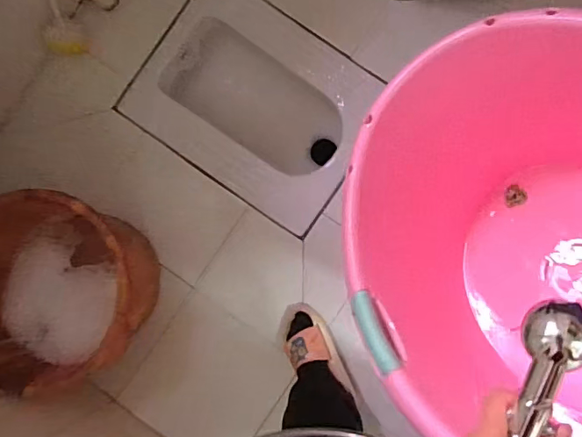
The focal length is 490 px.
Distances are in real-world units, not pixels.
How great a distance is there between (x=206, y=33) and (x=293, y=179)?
409 mm

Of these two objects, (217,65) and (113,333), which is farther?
(217,65)

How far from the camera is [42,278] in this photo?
1.145 meters

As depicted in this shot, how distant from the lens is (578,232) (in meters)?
0.881

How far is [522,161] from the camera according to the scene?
915 millimetres

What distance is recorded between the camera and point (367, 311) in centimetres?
60.7

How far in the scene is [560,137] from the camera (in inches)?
33.83

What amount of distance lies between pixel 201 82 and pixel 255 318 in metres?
0.576

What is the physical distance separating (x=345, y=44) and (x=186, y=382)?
863 mm

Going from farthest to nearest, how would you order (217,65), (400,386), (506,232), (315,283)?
(217,65) → (315,283) → (506,232) → (400,386)

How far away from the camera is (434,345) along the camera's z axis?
99.9cm

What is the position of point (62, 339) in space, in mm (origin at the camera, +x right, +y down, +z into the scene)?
(-470, 253, 1138)

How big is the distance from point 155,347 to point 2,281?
0.331 metres

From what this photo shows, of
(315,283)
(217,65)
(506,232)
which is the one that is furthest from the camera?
(217,65)

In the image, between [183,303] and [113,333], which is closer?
[113,333]

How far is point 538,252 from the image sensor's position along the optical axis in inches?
36.59

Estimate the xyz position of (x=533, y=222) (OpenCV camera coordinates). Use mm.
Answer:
(494, 9, 932)

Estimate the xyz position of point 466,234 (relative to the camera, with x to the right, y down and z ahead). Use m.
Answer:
(0.371, 0.035, 0.986)

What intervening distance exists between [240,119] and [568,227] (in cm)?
78.2

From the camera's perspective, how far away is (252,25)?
3.857ft

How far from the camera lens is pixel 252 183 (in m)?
1.156

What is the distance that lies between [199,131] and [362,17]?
0.467 meters

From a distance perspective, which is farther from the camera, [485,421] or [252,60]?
[252,60]
